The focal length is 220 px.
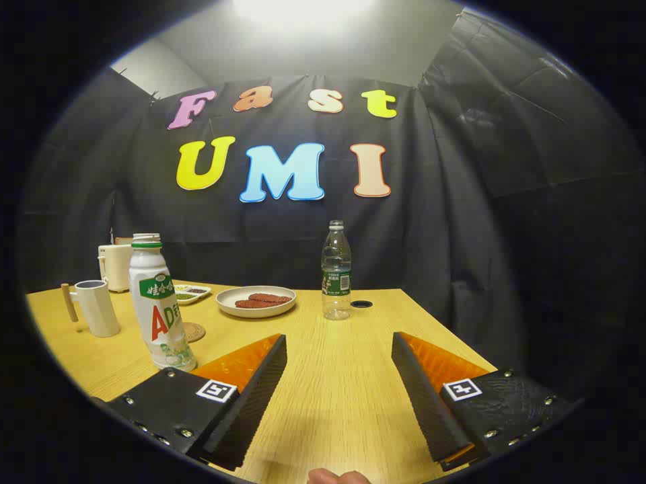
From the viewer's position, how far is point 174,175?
801mm

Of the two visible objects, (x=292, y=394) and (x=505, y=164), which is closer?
(x=292, y=394)

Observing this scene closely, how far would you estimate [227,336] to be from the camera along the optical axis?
32.4 cm

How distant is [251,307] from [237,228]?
446mm

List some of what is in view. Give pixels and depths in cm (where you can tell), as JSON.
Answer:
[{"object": "round coaster", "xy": [194, 332], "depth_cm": 31.3}, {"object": "white cup", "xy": [94, 308]}, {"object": "clear water bottle", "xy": [336, 270]}, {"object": "plate", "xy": [255, 301], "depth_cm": 47.8}, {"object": "white juice bottle", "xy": [159, 302], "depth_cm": 17.9}, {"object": "wooden table", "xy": [337, 389], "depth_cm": 19.2}]

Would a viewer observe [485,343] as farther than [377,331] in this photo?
Yes

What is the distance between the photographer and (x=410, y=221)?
0.794 m

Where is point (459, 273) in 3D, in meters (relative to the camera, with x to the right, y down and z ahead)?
(0.516, 0.133, 0.717)

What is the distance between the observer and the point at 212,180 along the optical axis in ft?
2.619

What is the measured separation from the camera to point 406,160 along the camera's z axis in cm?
80.3

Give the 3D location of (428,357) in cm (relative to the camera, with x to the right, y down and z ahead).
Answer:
(5.8, 7.4, 9.6)

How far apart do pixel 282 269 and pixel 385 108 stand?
3.071 feet

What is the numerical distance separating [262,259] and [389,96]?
1053 millimetres

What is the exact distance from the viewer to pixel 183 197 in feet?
2.613

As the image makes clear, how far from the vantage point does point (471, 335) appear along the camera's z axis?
0.632 metres

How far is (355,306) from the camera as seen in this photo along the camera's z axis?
51.2 cm

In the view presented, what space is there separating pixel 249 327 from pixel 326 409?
26.1cm

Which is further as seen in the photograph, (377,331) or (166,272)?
(377,331)
